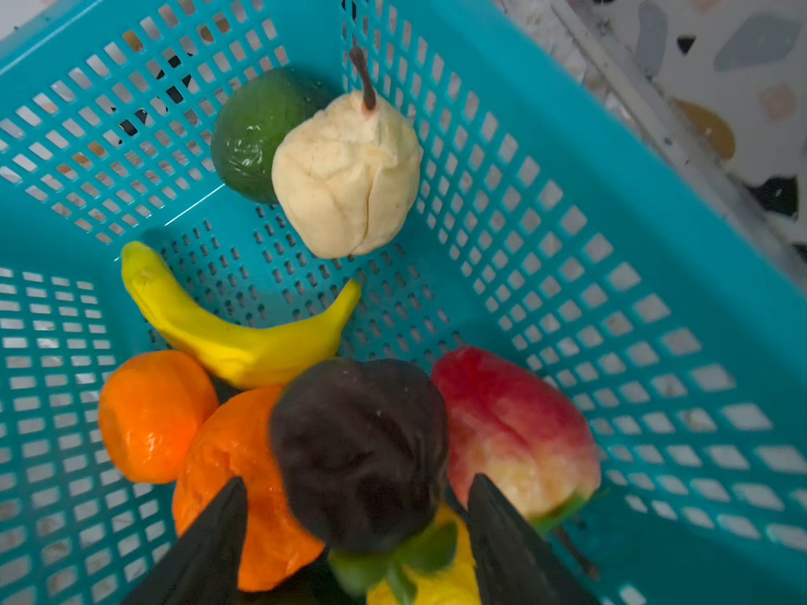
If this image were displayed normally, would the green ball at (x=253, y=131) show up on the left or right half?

left

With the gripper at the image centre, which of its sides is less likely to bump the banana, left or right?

right

